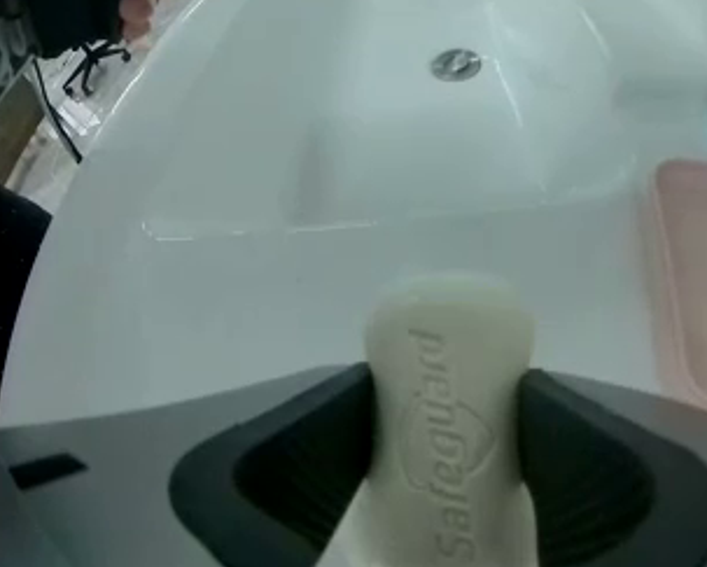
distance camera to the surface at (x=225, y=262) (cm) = 18.3
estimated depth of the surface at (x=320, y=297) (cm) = 16.2
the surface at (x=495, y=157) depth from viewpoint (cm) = 31.2
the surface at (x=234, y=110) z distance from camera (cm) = 32.0
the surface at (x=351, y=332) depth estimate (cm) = 15.3
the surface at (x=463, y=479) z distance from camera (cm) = 9.3
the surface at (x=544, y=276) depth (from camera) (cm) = 13.7
